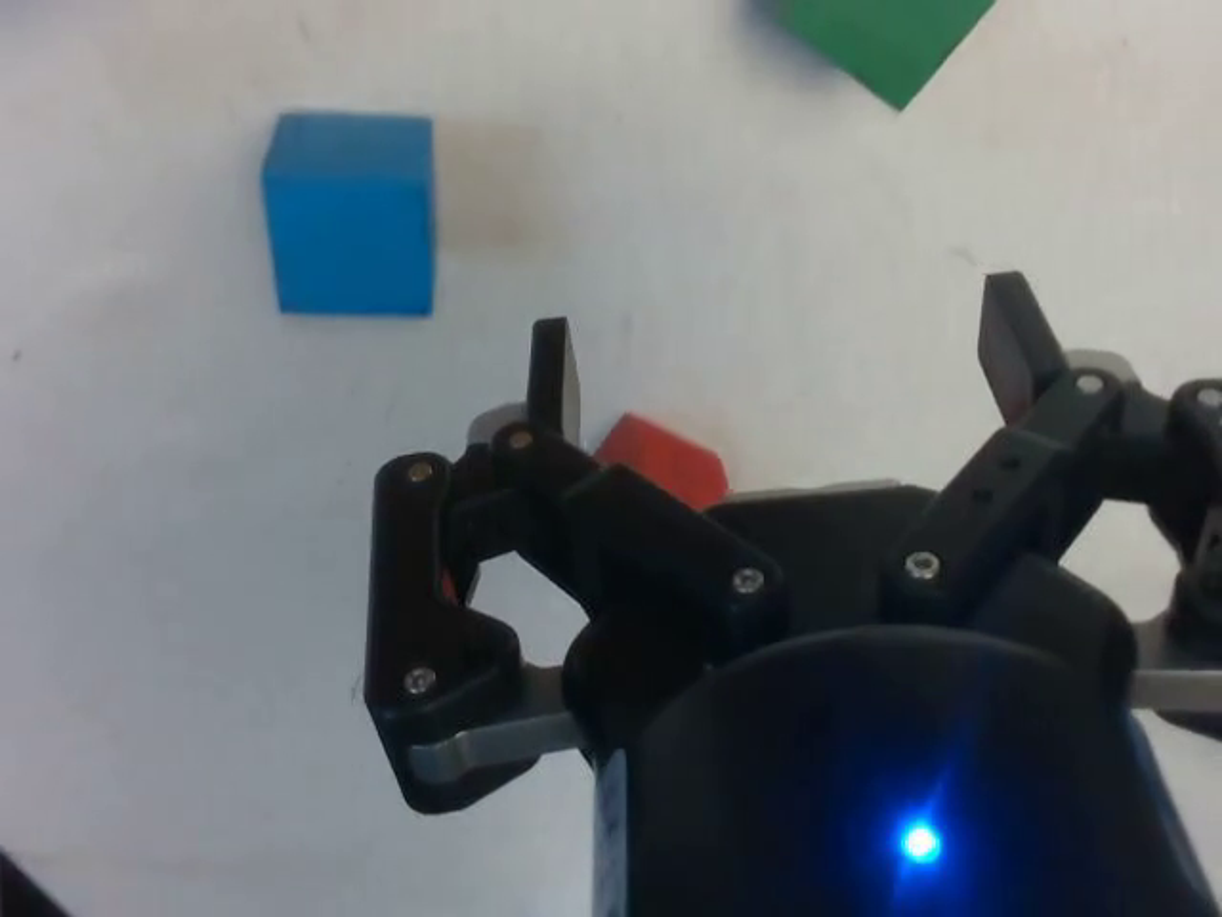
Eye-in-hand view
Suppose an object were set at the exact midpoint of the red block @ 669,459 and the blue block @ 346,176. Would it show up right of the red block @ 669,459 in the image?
No
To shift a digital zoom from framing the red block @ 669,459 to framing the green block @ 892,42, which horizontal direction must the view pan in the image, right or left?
Right
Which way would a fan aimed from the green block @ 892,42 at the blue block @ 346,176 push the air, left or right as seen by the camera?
Left
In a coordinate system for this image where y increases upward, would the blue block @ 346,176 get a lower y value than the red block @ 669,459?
No
